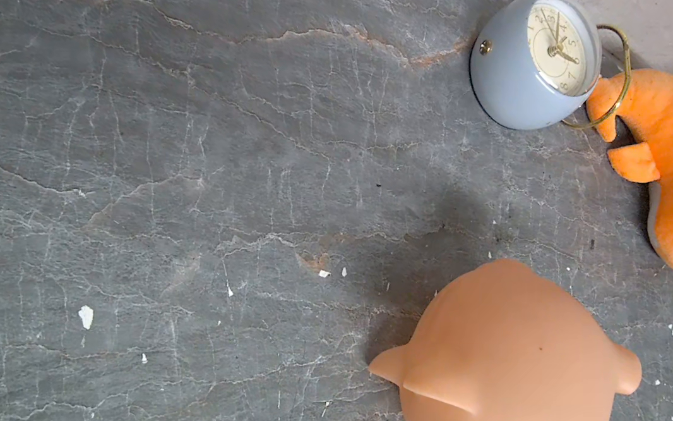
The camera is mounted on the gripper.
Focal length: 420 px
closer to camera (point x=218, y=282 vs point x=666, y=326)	Point x=218, y=282.
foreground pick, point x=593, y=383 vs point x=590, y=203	Point x=593, y=383.
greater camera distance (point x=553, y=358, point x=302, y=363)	Point x=302, y=363.
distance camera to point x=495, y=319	21.3cm.
